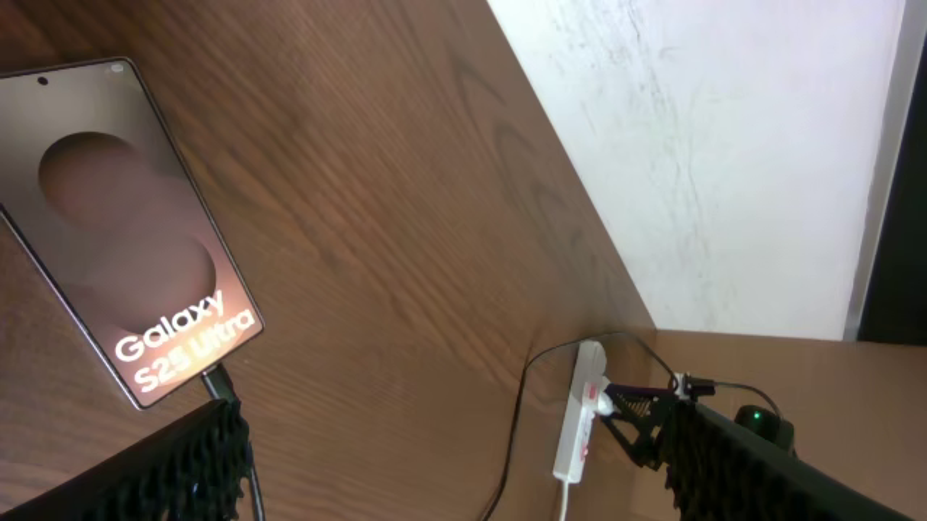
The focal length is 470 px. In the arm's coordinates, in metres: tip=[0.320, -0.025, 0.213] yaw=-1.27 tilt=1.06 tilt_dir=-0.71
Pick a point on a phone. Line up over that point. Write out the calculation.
Phone: at (107, 217)
Where the gripper would land: (71, 336)
Error right in the picture: about 0.009 m
Error up in the picture: about 0.057 m
Picture right, in the arm's axes = (cos(yaw), sin(yaw)) = (cos(-1.27), sin(-1.27)) = (0.296, -0.955)
Picture up, in the arm's axes = (-sin(yaw), cos(yaw)) = (0.955, 0.296)
Move = error right * picture right + error up * picture up = 0.009 * (0.296, -0.955) + 0.057 * (0.955, 0.296) = (0.057, 0.008) m
New position = tip + move = (0.320, -0.025) + (0.057, 0.008) = (0.377, -0.017) m
Distance to move = sqrt(0.057^2 + 0.008^2) = 0.058 m
Already lined up (within 0.02 m)? 0.058 >= 0.02, so no
